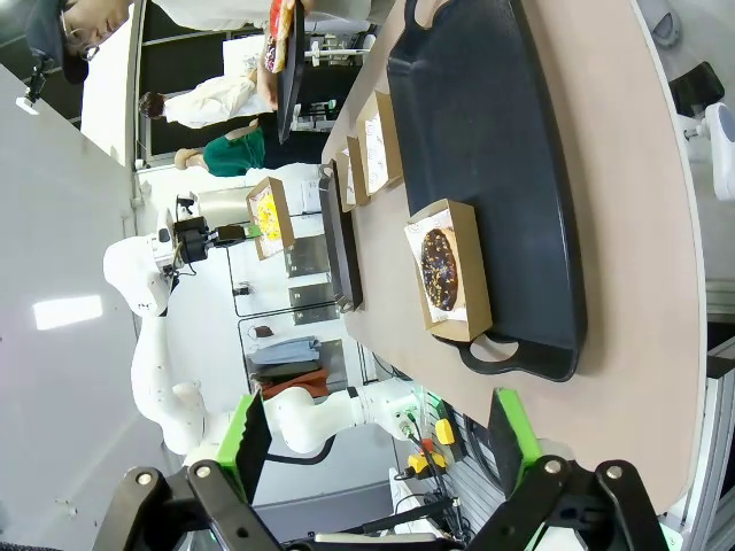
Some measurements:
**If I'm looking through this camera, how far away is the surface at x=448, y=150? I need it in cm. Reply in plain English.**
The surface at x=448, y=150 appears at a camera distance of 44 cm.

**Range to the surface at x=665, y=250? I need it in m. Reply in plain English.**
Relative to the camera, the surface at x=665, y=250 sits at a depth of 0.20 m.

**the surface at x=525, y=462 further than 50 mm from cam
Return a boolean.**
true

